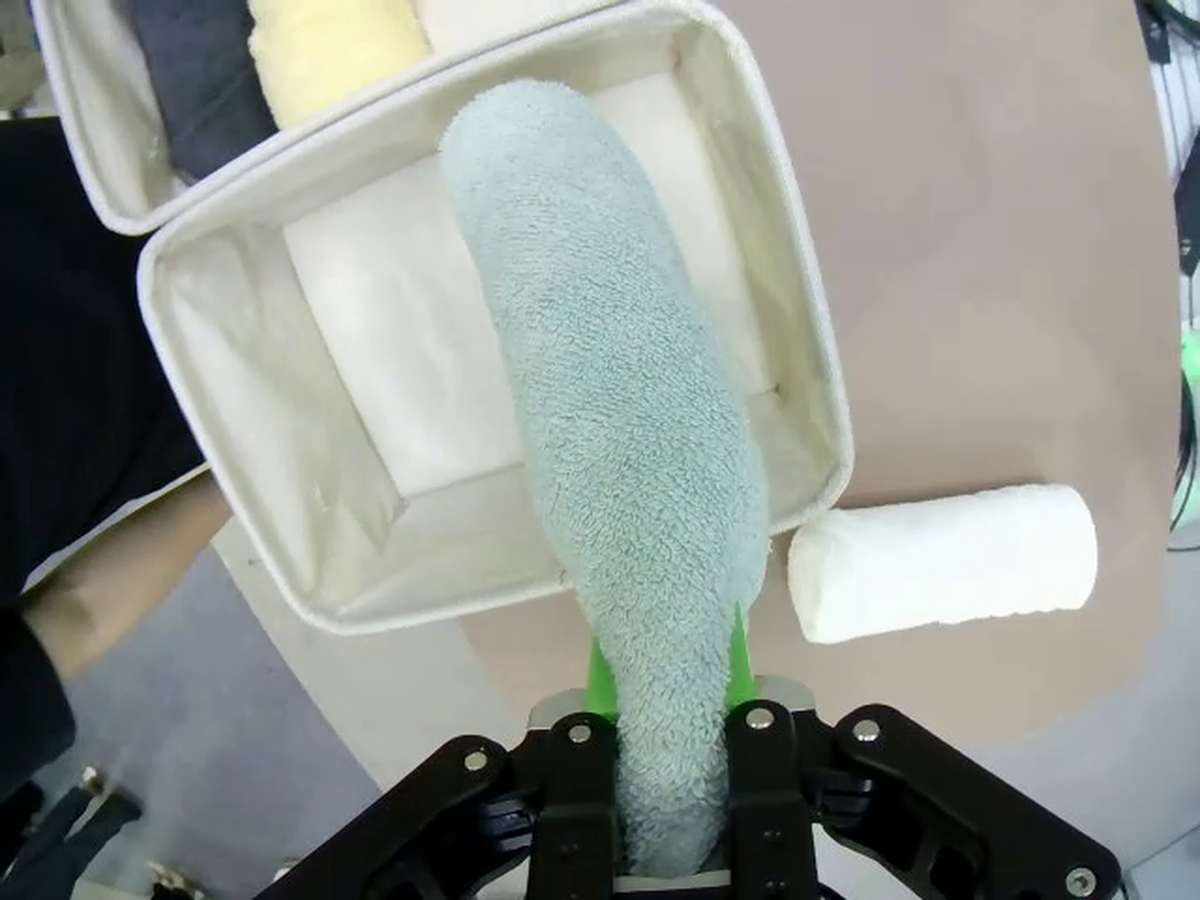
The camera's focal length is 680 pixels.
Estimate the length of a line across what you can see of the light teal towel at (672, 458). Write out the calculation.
Real span ≈ 4.8 cm
Endpoints: (537, 495), (751, 438)
Span in the image = √((751 − 537)² + (495 − 438)²) = 221 px
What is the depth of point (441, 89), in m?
0.224
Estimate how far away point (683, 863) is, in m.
0.095
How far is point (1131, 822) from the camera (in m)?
1.952
